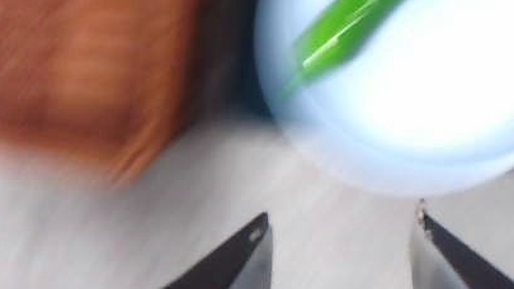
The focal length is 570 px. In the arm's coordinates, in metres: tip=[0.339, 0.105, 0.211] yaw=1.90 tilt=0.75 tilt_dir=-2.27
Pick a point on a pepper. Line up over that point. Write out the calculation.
Pepper: at (330, 42)
Where the gripper would land: (497, 250)
Offset right in the picture ≈ -0.081 m
Offset up in the picture ≈ 0.116 m
Picture right, in the arm's axes = (cos(yaw), sin(yaw)) = (cos(1.90), sin(1.90)) = (-0.323, 0.946)
Picture up, in the arm's axes = (-sin(yaw), cos(yaw)) = (-0.946, -0.323)
Move = offset right * picture right + offset up * picture up = -0.081 * (-0.323, 0.946) + 0.116 * (-0.946, -0.323) = (-0.084, -0.114) m
Goal = tip + move = (0.339, 0.105) + (-0.084, -0.114) = (0.255, -0.009) m
Length of the move = sqrt((-0.084)^2 + (-0.114)^2) = 0.142 m
Lined up before moving (within 0.02 m)? 0.142 >= 0.02, so no
